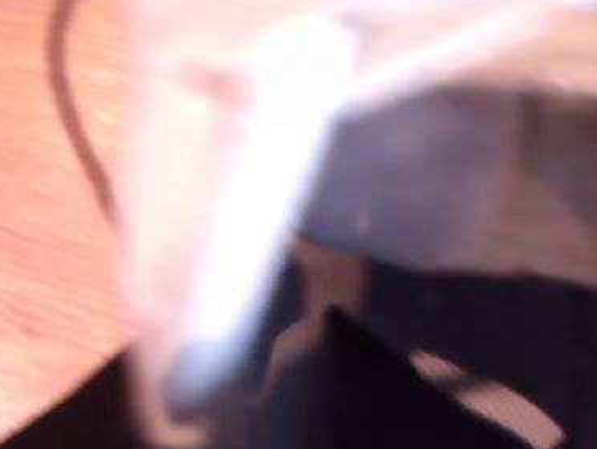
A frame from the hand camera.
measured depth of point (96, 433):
9 cm
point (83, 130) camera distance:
15 cm
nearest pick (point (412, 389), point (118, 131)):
Point (412, 389)
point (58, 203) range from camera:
16 cm
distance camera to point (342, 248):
15 cm
